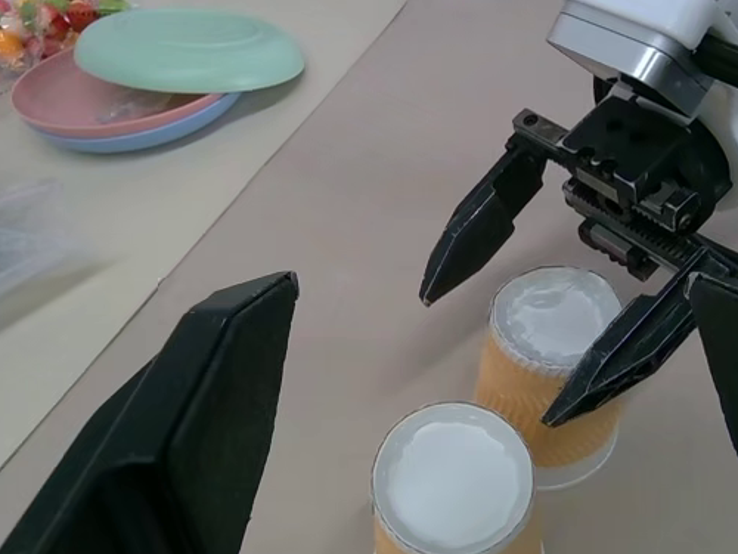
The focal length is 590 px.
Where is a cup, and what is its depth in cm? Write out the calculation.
Location: (459, 541)
Edges: (374, 506), (533, 503)
Size in the image = √((533 − 374)² + (506 − 503)²) = 159 px
Actual size ≈ 4.8 cm
Depth = focal length × actual size ÷ size in the image = 590 × 4.8 ÷ 159 = 17.8 cm
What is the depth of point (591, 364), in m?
0.197
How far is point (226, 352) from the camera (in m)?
0.070
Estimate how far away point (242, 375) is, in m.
0.075
